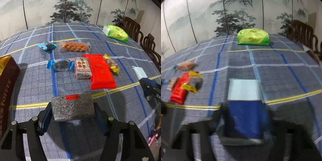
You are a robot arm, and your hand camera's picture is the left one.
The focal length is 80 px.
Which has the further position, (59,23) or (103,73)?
(59,23)

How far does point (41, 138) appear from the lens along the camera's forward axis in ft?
0.286

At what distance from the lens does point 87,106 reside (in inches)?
3.80

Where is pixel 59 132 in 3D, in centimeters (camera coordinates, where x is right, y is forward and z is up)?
(-3.2, 10.0, -8.5)

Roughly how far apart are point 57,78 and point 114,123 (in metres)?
0.134

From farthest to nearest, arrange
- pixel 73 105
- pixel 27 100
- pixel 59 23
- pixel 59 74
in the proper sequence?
pixel 59 23 > pixel 59 74 > pixel 27 100 > pixel 73 105

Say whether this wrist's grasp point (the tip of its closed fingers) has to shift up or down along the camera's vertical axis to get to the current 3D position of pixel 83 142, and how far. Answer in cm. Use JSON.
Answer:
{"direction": "down", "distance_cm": 6.0}

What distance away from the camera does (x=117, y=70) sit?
0.173 m

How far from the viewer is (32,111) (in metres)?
0.110

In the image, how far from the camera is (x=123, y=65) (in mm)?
215

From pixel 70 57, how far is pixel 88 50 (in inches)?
2.59

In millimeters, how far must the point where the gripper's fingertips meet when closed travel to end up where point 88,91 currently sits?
40

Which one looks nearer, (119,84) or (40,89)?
(40,89)

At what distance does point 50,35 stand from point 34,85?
247mm

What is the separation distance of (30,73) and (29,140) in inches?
6.13

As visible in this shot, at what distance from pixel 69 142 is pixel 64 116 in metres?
0.056

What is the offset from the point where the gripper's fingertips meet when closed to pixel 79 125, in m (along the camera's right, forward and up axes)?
(0.013, -0.016, -0.033)

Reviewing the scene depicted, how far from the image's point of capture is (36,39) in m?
0.244

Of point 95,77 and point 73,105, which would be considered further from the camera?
point 95,77

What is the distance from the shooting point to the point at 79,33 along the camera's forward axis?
11.94 inches

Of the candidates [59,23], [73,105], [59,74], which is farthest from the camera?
[59,23]

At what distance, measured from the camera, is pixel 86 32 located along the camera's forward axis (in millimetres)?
316

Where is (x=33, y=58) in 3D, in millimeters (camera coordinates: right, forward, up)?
(-131, 180, 63)

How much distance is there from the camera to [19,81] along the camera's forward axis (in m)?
0.136

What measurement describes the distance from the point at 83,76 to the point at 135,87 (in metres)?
0.158

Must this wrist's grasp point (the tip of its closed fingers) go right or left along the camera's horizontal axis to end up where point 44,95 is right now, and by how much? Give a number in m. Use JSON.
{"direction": "left", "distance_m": 0.055}

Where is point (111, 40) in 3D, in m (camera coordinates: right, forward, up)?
(0.153, 0.315, 0.197)
